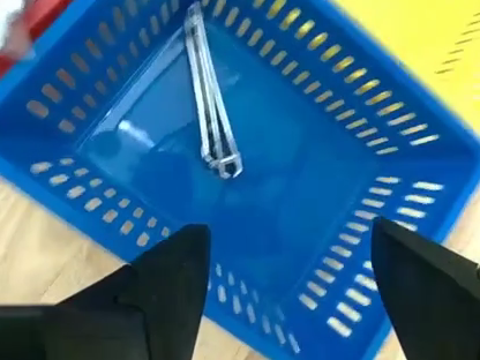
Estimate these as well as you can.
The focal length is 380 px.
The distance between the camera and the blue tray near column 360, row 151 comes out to 19 centimeters.
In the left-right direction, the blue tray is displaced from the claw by 4 centimeters to the right.
